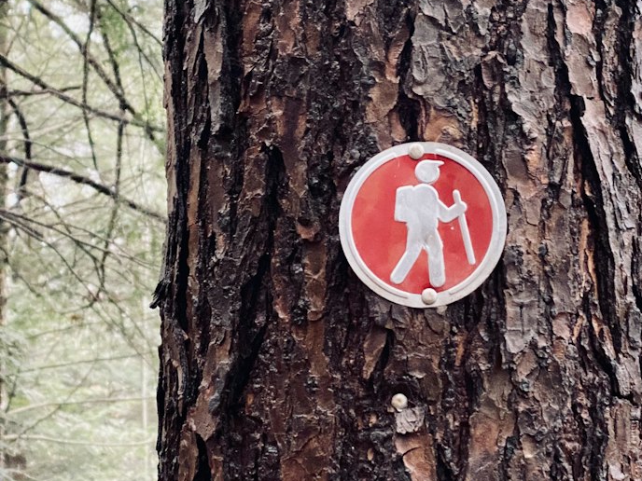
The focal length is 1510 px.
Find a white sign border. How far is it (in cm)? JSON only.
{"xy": [481, 266], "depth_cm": 91.6}
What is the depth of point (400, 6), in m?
0.921
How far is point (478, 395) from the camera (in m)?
0.901
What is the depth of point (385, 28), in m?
0.920
